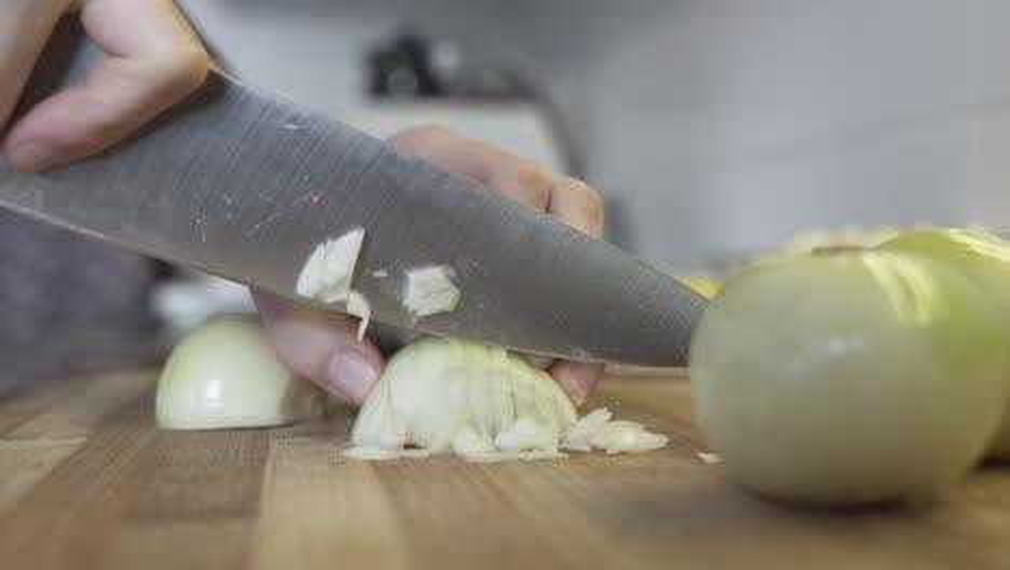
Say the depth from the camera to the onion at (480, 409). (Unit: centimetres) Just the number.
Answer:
47.7
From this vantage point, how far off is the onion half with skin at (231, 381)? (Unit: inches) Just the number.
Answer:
20.3
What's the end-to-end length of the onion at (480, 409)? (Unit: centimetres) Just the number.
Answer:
8.7
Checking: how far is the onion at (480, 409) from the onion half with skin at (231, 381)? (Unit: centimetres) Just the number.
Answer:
8.7
